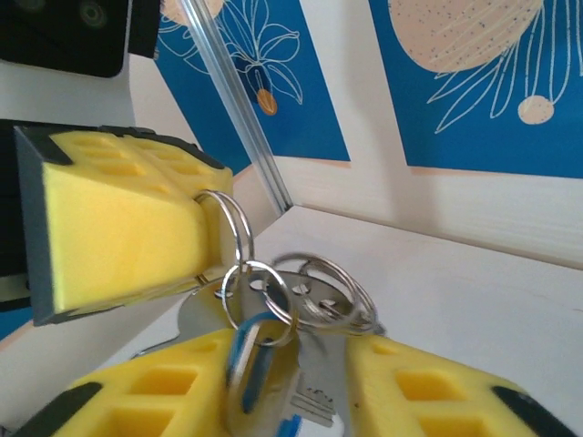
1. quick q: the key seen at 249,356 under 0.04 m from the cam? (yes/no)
No.
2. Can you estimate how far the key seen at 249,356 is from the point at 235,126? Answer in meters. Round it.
0.80 m.
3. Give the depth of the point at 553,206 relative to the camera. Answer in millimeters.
458 mm.
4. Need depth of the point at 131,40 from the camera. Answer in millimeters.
134 mm.
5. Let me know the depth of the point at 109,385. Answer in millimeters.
63 mm.
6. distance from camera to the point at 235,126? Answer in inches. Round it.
33 in.
